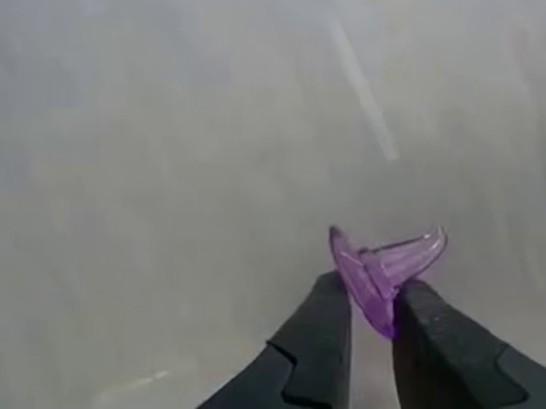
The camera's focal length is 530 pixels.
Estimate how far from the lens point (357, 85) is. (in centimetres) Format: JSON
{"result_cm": 11.3}

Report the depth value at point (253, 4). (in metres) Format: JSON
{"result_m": 0.121}

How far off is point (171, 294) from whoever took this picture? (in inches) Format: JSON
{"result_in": 5.3}

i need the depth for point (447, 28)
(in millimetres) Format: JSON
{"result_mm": 106}

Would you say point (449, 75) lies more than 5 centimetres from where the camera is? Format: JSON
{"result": true}

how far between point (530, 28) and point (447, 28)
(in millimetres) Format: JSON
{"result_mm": 16}

